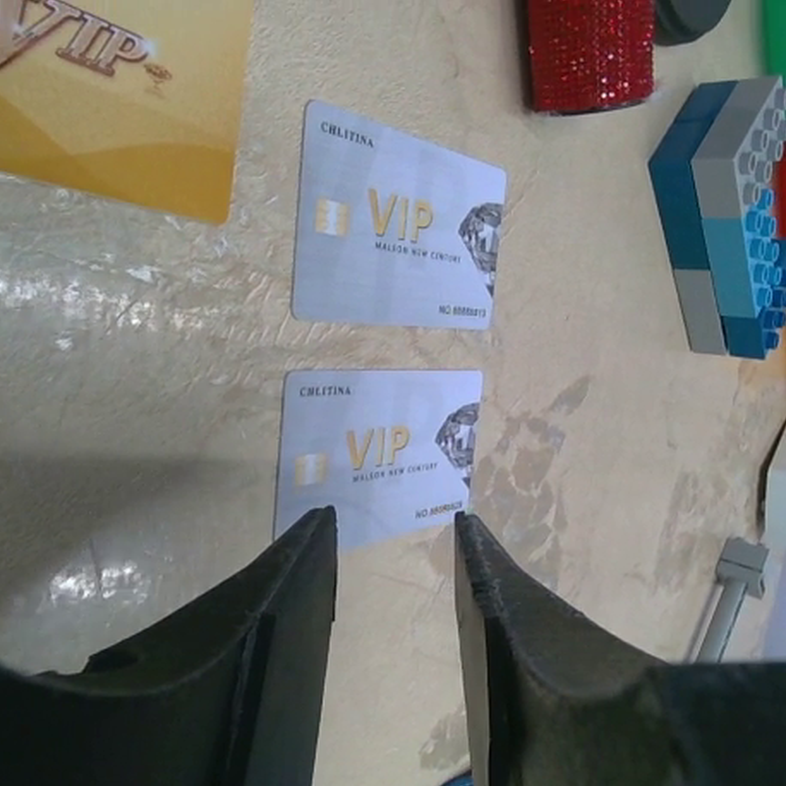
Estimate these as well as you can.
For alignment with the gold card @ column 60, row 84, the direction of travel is left.
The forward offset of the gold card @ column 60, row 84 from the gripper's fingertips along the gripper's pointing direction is 4.6 cm.
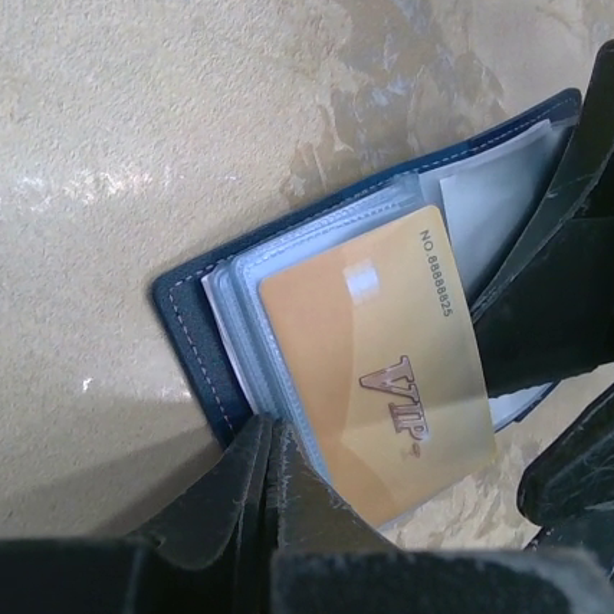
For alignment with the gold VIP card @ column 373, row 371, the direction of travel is right.
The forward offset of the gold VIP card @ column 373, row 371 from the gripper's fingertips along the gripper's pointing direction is 1.3 cm.
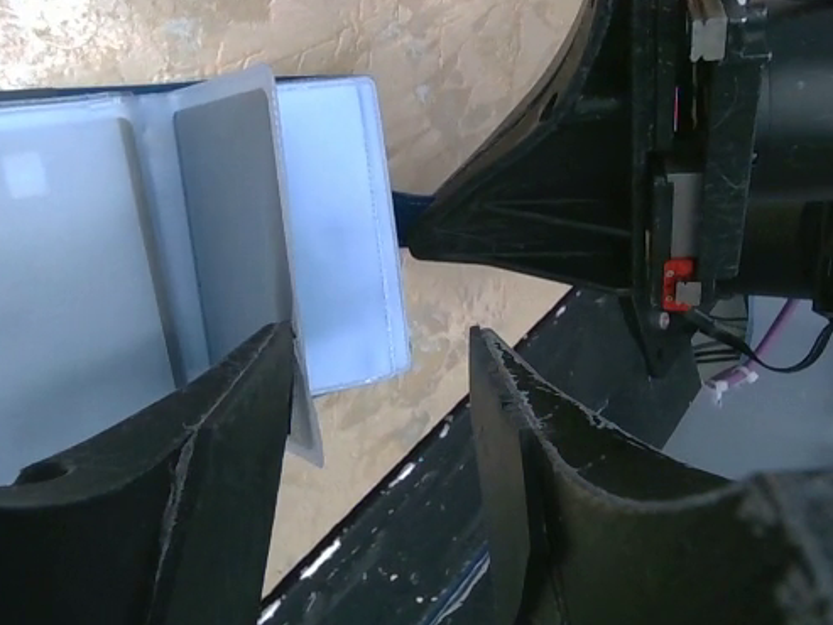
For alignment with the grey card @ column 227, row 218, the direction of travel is left.
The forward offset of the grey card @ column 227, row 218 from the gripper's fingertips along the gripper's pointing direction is 2.8 cm.
